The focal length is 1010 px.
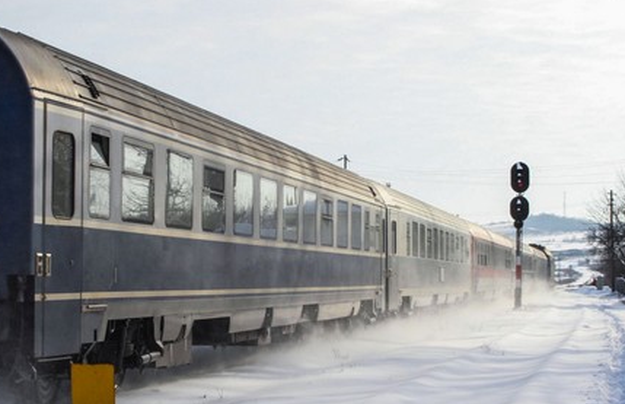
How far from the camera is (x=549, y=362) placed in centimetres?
1507

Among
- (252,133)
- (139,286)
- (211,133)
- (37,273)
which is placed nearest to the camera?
(37,273)

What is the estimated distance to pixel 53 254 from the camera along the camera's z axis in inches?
343

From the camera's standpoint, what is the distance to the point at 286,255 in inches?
591

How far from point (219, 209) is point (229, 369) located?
10.1 ft

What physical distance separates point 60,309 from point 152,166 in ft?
7.43

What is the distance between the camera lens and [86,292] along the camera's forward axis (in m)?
9.17

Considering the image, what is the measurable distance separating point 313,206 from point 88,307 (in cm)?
781

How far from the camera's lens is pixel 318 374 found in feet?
44.5

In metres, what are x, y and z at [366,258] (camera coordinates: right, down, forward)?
(1.07, 1.14, 20.23)

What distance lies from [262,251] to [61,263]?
5.42m

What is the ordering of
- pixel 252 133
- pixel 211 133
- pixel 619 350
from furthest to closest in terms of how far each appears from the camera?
pixel 619 350 → pixel 252 133 → pixel 211 133

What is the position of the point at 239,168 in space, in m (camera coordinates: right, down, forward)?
(-0.95, -0.44, 13.19)

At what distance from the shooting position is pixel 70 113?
906 cm

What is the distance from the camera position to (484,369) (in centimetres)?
1426

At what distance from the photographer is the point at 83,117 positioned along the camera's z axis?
9236 millimetres

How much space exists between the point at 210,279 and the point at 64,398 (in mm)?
2464

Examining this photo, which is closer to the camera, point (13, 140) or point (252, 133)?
point (13, 140)

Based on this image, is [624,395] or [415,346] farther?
[415,346]

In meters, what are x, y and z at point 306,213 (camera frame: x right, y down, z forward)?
(-0.10, 0.19, 16.27)

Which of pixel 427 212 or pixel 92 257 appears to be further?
pixel 427 212

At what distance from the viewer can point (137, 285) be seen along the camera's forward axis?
33.4 ft

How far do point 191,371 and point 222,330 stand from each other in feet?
5.51
